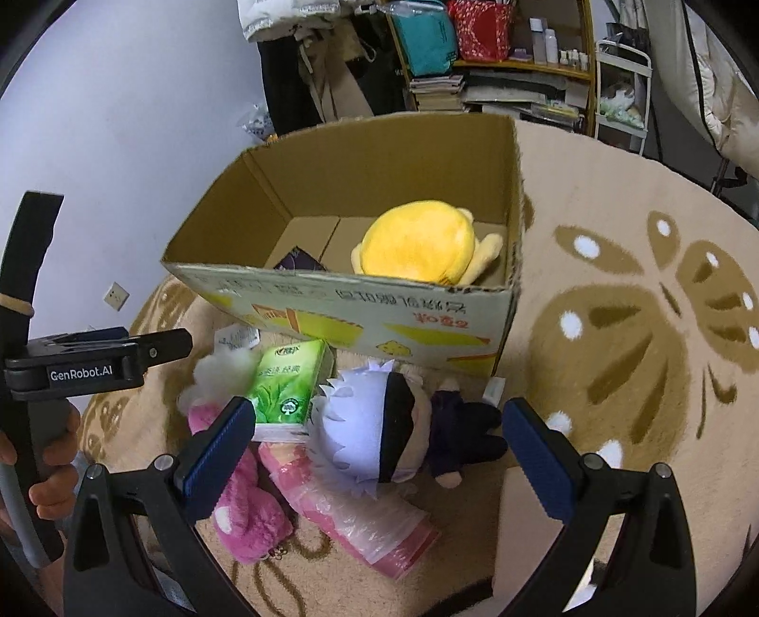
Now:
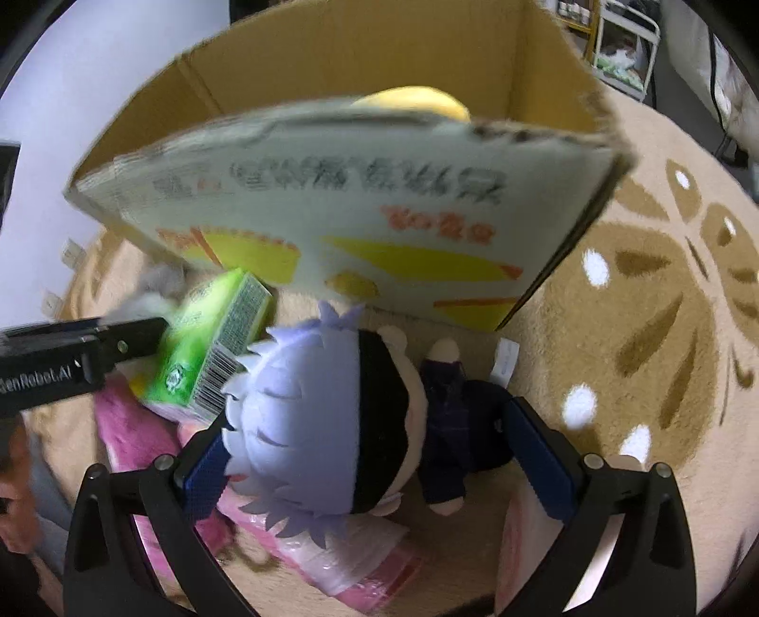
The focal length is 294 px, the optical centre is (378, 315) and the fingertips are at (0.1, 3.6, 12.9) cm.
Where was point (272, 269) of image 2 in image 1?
[341, 338]
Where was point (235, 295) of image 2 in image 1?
[321, 354]
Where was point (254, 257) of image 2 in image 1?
[329, 330]
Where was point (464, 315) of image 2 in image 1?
[465, 365]
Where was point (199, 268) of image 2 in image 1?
[274, 330]
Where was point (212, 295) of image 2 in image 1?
[303, 354]
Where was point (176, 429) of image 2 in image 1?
[258, 446]
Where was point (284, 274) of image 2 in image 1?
[349, 341]
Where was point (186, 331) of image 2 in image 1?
[290, 377]
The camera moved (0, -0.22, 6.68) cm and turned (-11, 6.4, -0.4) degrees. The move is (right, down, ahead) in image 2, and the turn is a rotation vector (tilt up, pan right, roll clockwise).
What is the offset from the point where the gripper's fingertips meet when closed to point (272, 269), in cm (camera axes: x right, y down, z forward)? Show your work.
In image 1: (341, 338)
Lens distortion: too large to triangulate
Depth: about 12.3 cm
Right of the camera: about -4.7 cm
Down from the camera: about -2.0 cm
Offset = (right, down, depth) - fingertips = (-4.7, -2.0, 12.3) - (0.1, 3.6, 12.9) = (-4.8, -5.6, -0.6) cm
Would closing now pinch that exact spot? no
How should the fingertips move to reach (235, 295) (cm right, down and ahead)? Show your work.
In image 1: (321, 354)
Lens distortion: too large to triangulate
Depth: about 12.8 cm
Right of the camera: about -6.9 cm
Down from the camera: about -0.9 cm
Offset = (right, down, depth) - fingertips = (-6.9, -0.9, 12.8) - (0.1, 3.6, 12.9) = (-7.0, -4.5, -0.1) cm
Would closing now pinch that exact spot? no
